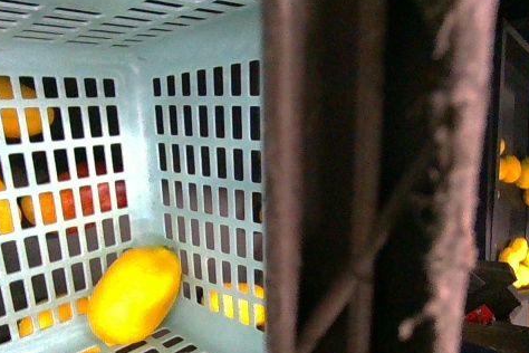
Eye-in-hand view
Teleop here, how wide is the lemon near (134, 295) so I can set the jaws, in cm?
About 5.5cm.

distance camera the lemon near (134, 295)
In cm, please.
About 31.8cm.

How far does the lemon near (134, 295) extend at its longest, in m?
About 0.081m.

